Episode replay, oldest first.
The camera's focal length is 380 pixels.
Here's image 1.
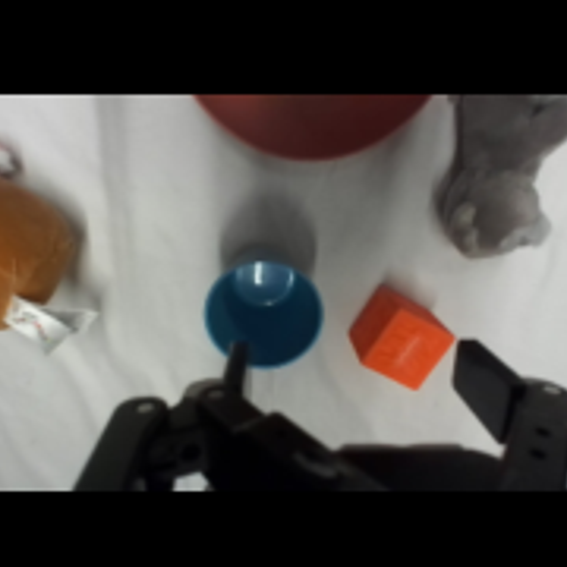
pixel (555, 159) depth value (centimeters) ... 30.6
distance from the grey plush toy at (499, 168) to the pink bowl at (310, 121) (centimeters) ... 13.6
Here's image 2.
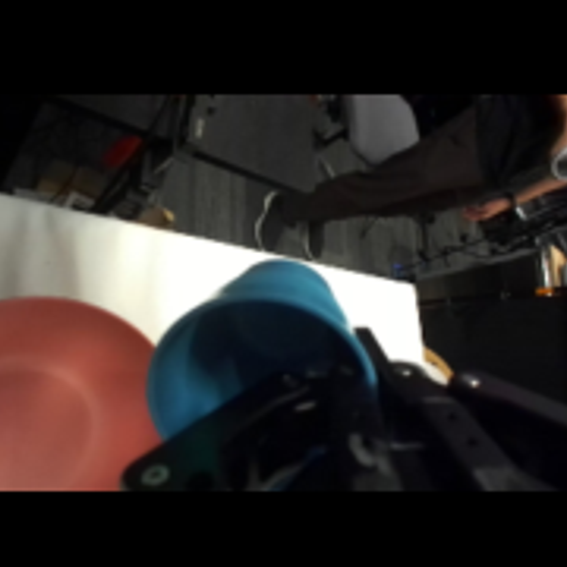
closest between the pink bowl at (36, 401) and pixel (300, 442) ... pixel (300, 442)
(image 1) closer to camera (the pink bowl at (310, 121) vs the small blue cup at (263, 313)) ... pink bowl
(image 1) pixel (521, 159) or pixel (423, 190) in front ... pixel (521, 159)
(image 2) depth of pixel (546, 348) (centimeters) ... 120.2
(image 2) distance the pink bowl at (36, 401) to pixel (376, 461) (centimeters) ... 26.5
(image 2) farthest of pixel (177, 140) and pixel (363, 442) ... pixel (177, 140)
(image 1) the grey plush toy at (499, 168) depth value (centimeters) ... 26.5
